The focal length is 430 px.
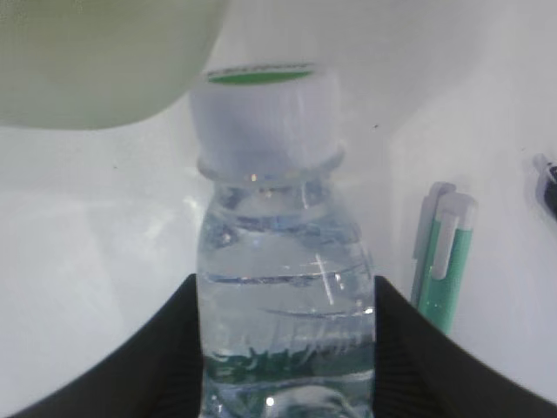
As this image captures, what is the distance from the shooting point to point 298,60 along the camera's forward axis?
0.156 meters

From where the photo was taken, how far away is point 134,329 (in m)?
0.191

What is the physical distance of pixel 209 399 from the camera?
0.100 meters

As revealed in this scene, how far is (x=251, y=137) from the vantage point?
0.486 feet

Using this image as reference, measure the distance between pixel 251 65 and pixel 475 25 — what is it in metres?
0.084

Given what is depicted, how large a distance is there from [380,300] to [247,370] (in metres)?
0.035

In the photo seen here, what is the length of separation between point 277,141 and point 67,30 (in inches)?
3.10

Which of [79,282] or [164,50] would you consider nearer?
[164,50]

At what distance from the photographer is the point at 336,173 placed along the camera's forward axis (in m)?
0.175

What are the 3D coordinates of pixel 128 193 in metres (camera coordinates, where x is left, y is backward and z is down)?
(0.059, -0.168, -0.001)

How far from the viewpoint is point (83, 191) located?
0.165 metres

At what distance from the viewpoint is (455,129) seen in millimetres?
174

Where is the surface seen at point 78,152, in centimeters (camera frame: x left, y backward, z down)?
(7.4, -15.9, -1.6)

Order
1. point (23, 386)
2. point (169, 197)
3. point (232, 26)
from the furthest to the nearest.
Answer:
point (23, 386) → point (169, 197) → point (232, 26)

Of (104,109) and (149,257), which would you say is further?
(149,257)

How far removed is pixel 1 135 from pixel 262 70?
9.6cm

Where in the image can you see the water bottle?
[283, 288]

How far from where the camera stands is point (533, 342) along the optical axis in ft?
0.733
